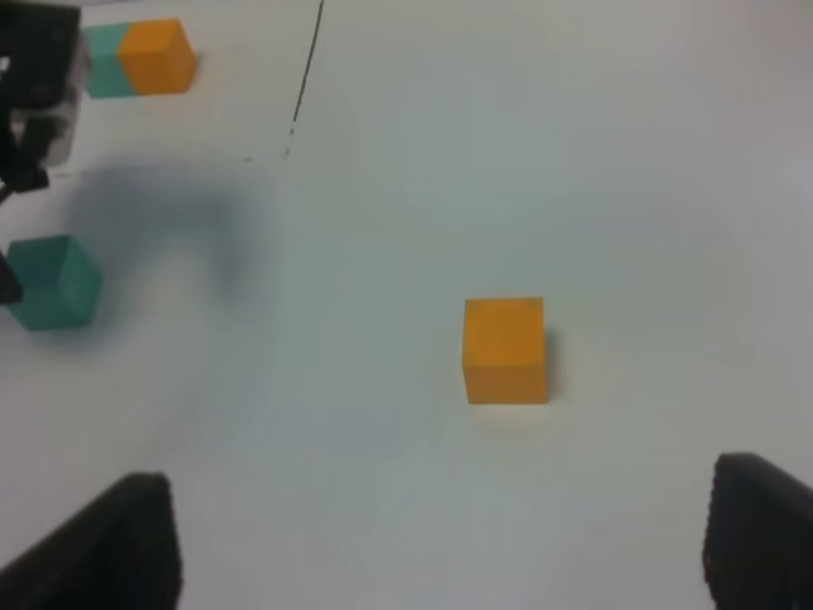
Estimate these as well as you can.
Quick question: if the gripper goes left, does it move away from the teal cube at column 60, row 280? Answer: No.
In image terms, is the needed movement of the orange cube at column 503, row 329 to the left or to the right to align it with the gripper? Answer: Left.
